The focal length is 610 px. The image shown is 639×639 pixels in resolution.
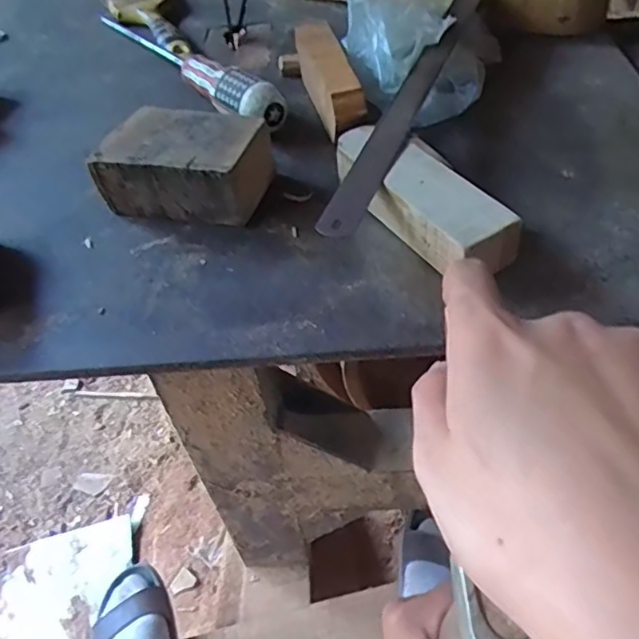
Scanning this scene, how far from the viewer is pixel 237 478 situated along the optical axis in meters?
0.71

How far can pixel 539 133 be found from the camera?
1.317 feet

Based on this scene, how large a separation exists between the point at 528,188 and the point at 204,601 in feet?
3.10

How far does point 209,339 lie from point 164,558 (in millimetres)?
947

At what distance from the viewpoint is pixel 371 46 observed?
433 mm

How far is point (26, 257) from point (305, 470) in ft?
1.38

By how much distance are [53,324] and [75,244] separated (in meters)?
0.07

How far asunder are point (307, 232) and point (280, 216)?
0.067 ft

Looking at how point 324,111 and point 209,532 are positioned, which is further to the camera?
point 209,532

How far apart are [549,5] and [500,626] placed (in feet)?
1.52

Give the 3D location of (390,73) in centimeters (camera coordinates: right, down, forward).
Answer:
(5.0, -17.2, 42.1)

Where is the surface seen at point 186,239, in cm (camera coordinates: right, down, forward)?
(-7.9, -4.8, 35.9)

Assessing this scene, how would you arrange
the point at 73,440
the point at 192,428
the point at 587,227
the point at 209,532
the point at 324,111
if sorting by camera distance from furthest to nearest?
the point at 73,440 → the point at 209,532 → the point at 192,428 → the point at 324,111 → the point at 587,227

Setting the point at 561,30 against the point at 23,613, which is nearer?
the point at 561,30

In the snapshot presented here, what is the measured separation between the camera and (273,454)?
2.198 feet

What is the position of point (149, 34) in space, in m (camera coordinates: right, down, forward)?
(-0.164, -0.274, 0.583)

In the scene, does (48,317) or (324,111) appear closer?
(48,317)

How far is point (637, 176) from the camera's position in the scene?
35.9 centimetres

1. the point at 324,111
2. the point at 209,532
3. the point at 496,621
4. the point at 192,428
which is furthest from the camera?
the point at 209,532

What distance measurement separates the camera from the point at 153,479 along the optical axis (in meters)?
1.23

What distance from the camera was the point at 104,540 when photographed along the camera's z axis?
1172mm

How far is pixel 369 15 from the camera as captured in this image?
0.43 metres

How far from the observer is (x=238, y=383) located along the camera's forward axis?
57.1 cm
